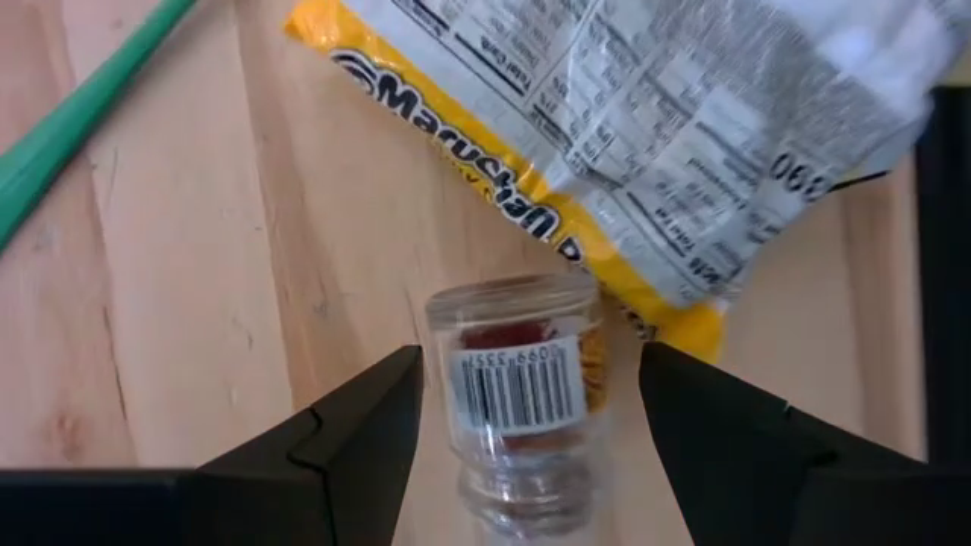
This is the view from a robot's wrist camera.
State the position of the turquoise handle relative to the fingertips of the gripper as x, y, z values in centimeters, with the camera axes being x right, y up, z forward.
(-12.9, 5.2, 1.9)
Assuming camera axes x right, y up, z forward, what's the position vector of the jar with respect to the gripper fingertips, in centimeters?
(-0.4, 0.4, -0.9)
